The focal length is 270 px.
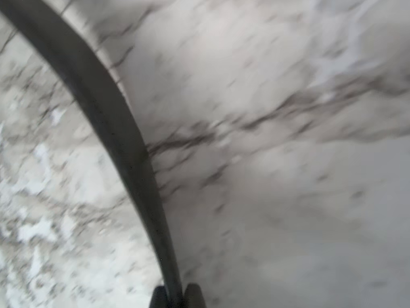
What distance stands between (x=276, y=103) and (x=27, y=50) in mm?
116

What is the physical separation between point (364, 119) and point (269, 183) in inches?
1.29

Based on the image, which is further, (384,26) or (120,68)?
(120,68)

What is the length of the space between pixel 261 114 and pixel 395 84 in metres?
0.037

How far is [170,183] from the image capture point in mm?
107

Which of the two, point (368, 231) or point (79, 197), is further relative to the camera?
point (79, 197)

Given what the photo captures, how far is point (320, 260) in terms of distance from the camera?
0.095 meters

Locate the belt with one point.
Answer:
[81, 53]

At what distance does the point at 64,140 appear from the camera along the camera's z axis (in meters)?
0.119

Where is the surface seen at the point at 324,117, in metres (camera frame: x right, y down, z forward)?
(0.036, -0.011, 0.090)

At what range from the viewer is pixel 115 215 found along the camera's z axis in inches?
4.54

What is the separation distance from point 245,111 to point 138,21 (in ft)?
0.175

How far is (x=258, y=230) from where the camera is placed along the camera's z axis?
0.100 m

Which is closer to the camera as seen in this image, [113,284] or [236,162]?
[236,162]

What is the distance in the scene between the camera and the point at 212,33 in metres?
0.096

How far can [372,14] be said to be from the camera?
0.084m

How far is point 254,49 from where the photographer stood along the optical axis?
93mm

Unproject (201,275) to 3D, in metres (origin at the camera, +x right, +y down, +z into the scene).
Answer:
(-0.002, 0.044, 0.107)
